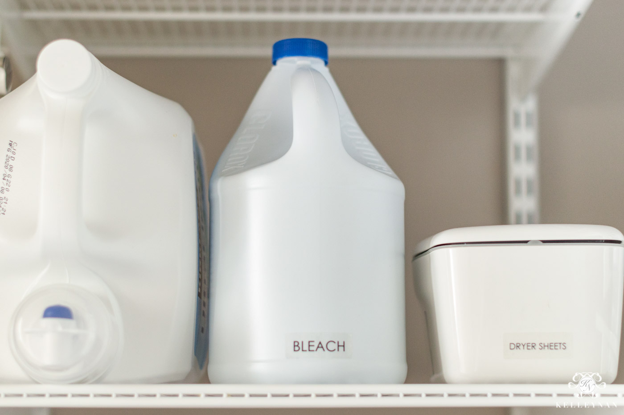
measured depth of the clear plastic bleach jug seen at column 305, row 238 ... 70.1 cm
Euclidean the surface at column 448, row 283–the clear plastic bleach jug seen at column 305, row 238 ... 12.1 cm
d(the blue label on jug seen at column 200, row 260, the blue cap on jug seen at column 299, row 48) ... 21.0 cm
distance from camera to the blue cap on jug seen at column 299, row 48 ... 77.9 cm
nearer item, the surface at column 448, row 283 vs the surface at column 558, row 96 ... the surface at column 448, row 283
distance from camera to the blue label on jug seen at column 200, row 260 ... 77.2 cm
dist the surface at column 558, row 96 to the surface at column 162, row 327 ... 51.1 cm
the surface at column 162, row 327 camera distance ... 70.3 cm
